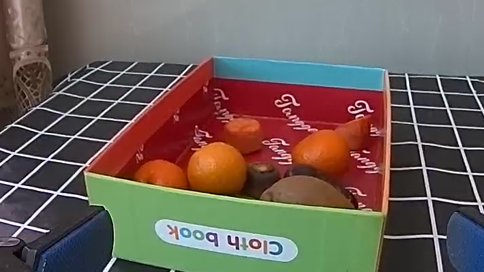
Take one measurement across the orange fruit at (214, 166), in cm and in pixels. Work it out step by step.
Real span ≈ 3.9 cm
Opposite edges: (188, 162), (247, 173)
Span in the image = √((247 - 188)² + (173 - 162)²) = 60 px
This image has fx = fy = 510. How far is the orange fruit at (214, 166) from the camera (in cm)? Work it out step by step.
Depth = focal length × real span / span in the image = 510 × 3.9 / 60 = 33.1 cm
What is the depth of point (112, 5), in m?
0.700
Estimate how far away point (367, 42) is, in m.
0.655
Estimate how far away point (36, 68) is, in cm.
67.6
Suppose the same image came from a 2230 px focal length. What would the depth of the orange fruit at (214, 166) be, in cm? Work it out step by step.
Depth = focal length × real span / span in the image = 2230 × 3.9 / 60 = 144.9 cm
